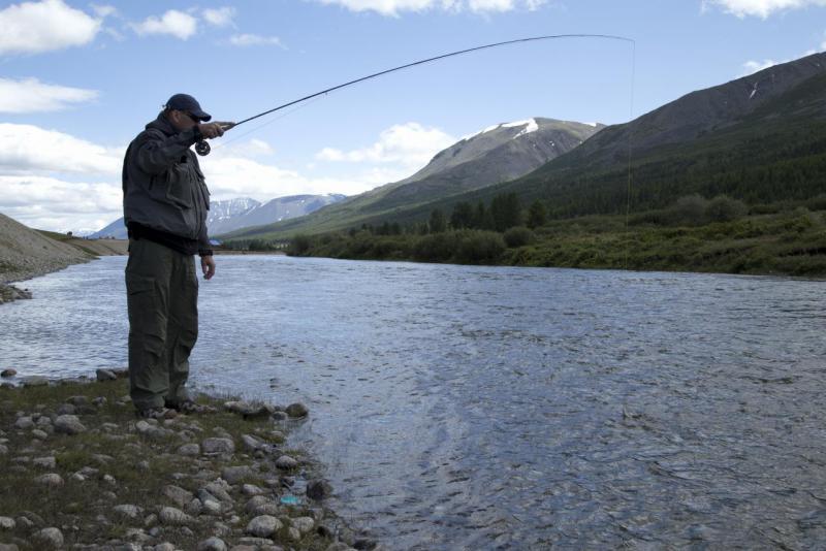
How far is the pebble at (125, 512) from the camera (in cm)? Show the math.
Endpoints: (113, 509), (141, 512)
Physical span ~ 18.2 cm
Span in pixels = sqrt((141 - 113)**2 + (512 - 509)**2) = 28 px
Focal length ~ 640 px
Depth = focal length * physical span / span in pixels = 640 * 18.2 / 28 = 416.0 cm
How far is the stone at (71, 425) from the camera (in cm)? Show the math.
Endpoints: (53, 424), (83, 424)
Physical span ~ 28.2 cm
Span in pixels = 83 - 53 = 30 px
Depth = focal length * physical span / span in pixels = 640 * 28.2 / 30 = 601.6 cm
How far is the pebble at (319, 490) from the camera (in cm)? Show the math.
Endpoints: (305, 490), (331, 490)
Physical span ~ 21.6 cm
Span in pixels = 331 - 305 = 26 px
Depth = focal length * physical span / span in pixels = 640 * 21.6 / 26 = 531.7 cm
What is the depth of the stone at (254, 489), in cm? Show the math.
Endpoints: (241, 487), (264, 492)
Physical span ~ 18.5 cm
Span in pixels = sqrt((264 - 241)**2 + (492 - 487)**2) = 24 px
Depth = focal length * physical span / span in pixels = 640 * 18.5 / 24 = 493.3 cm
